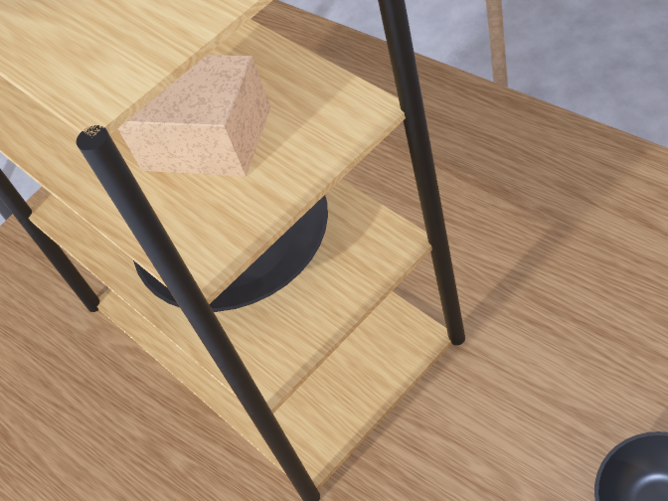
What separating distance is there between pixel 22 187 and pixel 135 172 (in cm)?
159.2

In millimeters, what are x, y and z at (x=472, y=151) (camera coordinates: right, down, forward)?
(139, -99, 937)

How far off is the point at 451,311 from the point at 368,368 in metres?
0.10

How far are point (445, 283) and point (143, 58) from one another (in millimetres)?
365

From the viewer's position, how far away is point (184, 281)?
49.7cm

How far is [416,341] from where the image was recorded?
81.8 cm

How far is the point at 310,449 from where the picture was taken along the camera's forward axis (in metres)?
0.78

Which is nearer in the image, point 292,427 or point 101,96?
point 101,96

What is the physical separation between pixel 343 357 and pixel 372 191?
190 millimetres

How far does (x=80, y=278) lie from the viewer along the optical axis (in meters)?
0.88

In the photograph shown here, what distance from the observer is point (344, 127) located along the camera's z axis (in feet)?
1.92

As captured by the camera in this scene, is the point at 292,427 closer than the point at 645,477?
No

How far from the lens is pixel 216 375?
26.38 inches

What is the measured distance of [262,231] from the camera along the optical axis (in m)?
0.55

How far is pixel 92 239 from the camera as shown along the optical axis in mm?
770

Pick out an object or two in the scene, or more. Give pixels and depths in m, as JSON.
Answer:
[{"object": "box", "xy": [202, 120], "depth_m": 0.547}, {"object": "bowl", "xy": [666, 493], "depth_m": 0.700}]

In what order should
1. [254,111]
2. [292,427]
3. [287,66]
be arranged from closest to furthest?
1. [254,111]
2. [287,66]
3. [292,427]

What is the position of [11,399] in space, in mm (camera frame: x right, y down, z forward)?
(-300, 138, 877)
